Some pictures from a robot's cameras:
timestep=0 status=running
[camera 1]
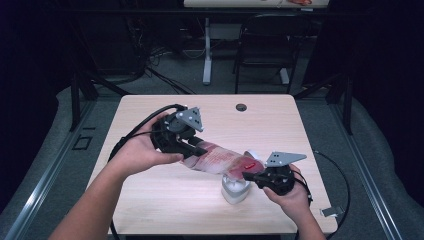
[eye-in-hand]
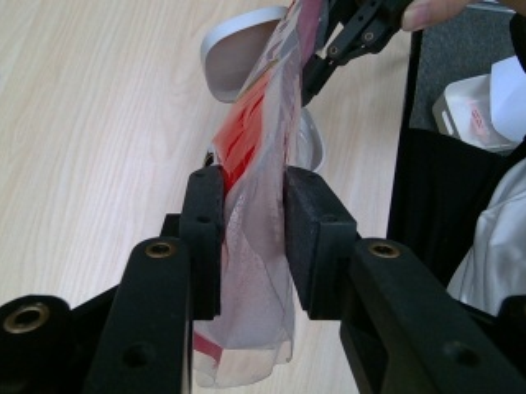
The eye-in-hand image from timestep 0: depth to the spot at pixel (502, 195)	43.0 centimetres
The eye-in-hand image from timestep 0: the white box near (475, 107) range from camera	100.8 centimetres
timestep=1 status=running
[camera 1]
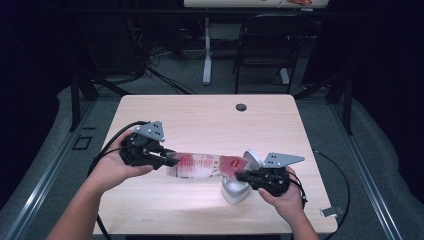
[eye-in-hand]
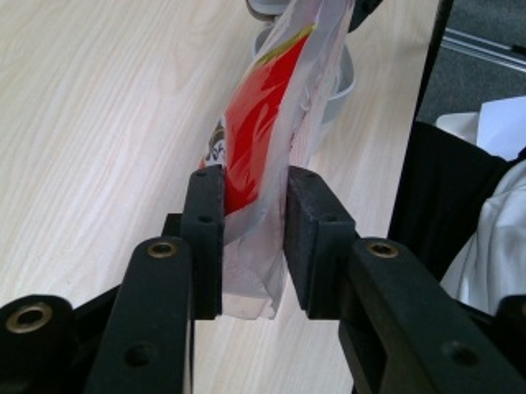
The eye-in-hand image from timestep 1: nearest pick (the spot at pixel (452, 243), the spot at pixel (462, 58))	the spot at pixel (452, 243)
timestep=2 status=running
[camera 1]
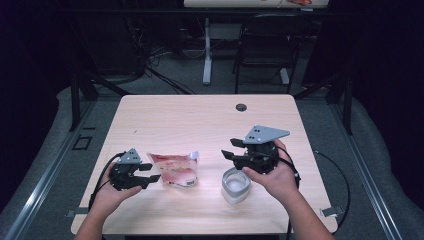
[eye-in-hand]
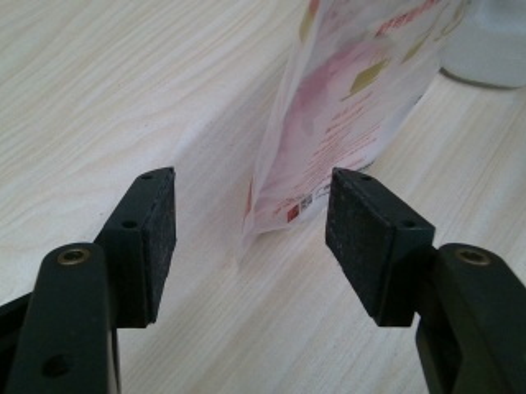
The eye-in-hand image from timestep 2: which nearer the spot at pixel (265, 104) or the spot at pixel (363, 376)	the spot at pixel (363, 376)
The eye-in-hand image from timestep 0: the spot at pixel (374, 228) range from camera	37.4 centimetres
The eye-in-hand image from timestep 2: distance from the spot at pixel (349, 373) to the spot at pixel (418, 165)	12.9 centimetres
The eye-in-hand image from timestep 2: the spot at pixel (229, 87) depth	23.3 centimetres
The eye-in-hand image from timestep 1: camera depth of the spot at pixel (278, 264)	11.4 centimetres
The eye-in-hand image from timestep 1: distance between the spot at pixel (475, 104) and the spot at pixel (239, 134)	130.0 centimetres
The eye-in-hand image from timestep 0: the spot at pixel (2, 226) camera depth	37.3 centimetres
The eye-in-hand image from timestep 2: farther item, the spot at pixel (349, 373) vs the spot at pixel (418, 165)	the spot at pixel (418, 165)
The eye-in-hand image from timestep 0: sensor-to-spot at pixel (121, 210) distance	37.8 centimetres
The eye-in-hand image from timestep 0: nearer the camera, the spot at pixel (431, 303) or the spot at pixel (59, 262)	the spot at pixel (431, 303)
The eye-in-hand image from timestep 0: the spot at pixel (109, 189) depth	38.5 centimetres
